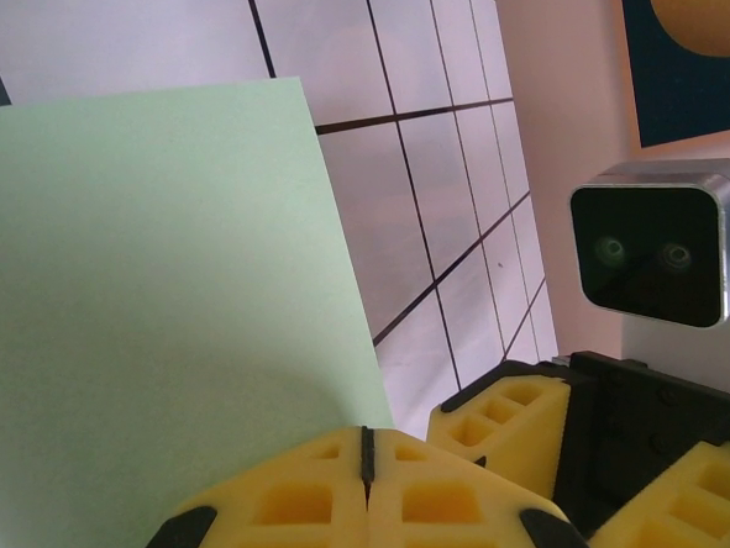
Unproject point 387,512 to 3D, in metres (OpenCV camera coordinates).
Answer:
(0.003, 0.031, 0.063)

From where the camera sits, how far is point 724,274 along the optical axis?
120mm

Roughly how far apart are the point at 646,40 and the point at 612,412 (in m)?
0.518

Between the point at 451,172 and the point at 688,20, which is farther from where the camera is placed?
the point at 688,20

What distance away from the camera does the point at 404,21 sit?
0.978 ft

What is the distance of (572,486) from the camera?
156 mm

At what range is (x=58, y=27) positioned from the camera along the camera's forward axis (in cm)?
12.0

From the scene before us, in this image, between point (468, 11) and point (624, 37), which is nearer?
point (468, 11)

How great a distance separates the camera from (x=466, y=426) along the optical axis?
139 millimetres

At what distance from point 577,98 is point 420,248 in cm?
39.7

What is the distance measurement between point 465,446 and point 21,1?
15.4 centimetres

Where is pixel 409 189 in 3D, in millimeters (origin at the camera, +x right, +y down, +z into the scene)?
(25, -48, 280)

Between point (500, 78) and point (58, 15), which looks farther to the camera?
point (500, 78)

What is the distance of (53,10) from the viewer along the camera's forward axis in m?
0.120

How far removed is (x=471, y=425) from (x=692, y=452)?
53 millimetres

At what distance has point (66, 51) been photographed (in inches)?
4.77

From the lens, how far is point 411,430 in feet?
0.838

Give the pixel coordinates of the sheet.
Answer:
[153, 296]
